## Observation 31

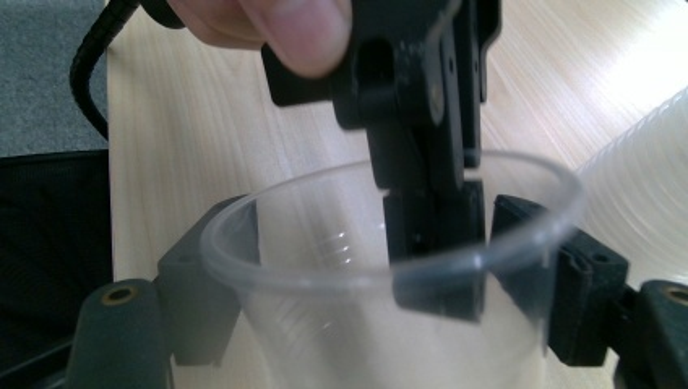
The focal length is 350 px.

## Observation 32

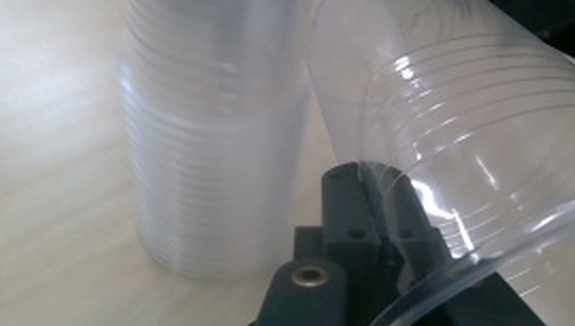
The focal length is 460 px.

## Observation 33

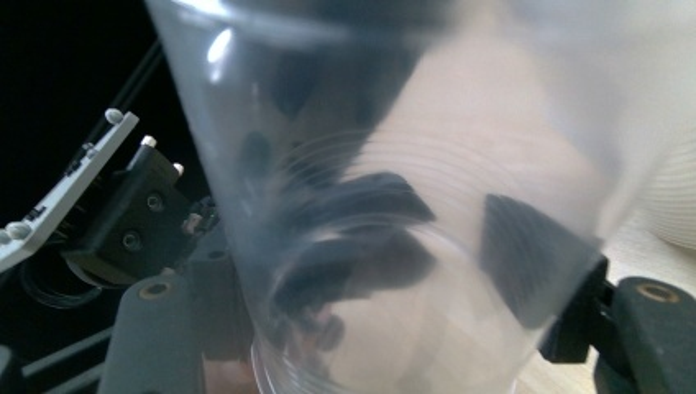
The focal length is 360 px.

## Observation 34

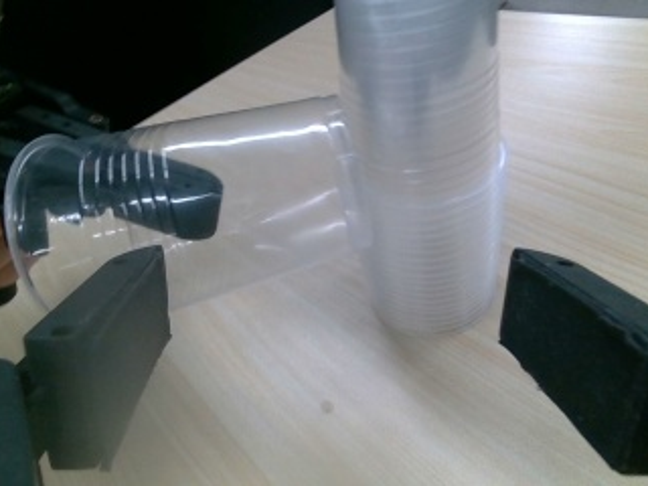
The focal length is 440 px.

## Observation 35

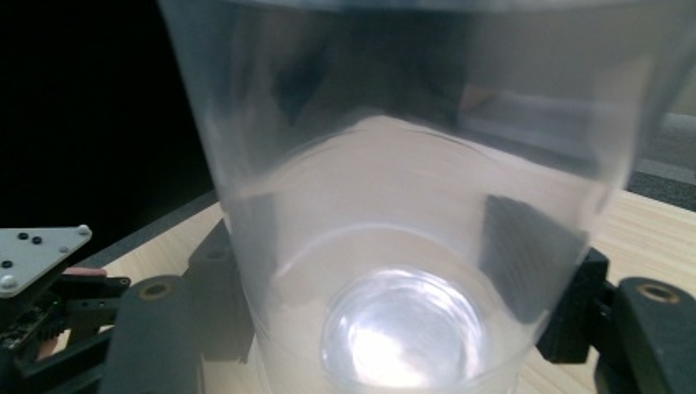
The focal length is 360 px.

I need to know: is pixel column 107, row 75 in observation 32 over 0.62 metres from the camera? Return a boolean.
False
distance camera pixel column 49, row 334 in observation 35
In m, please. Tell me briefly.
Its depth is about 0.233 metres.
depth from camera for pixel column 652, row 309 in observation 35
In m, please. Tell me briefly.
About 0.061 metres from the camera.
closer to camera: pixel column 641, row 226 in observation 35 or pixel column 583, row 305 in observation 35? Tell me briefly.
Looks like pixel column 583, row 305 in observation 35.
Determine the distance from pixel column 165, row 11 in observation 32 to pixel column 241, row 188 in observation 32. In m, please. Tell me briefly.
The distance is about 0.071 metres.
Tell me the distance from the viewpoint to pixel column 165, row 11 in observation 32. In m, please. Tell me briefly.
I'd say 0.133 metres.
